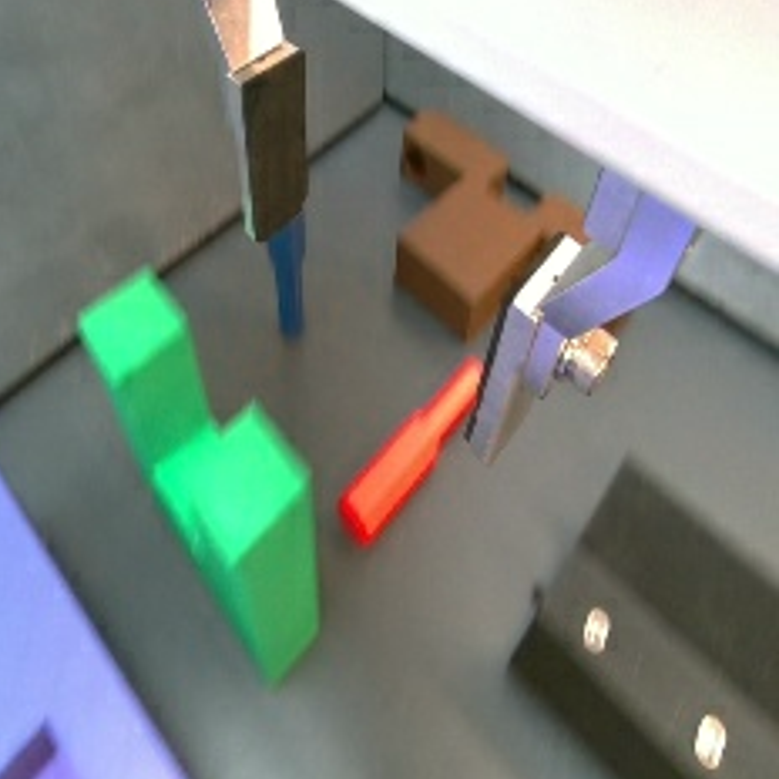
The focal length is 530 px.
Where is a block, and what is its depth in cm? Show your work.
Position in the image: (471, 246)
Endpoints: (415, 296), (506, 167)
Apparent span = sqrt((506 - 415)^2 + (296 - 167)^2) = 158 px
True span ≈ 10.0 cm
Depth = focal length * true span / apparent span = 530 * 10.0 / 158 = 33.5 cm
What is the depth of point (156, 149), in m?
0.340
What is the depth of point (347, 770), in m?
0.215
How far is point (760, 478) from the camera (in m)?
0.279
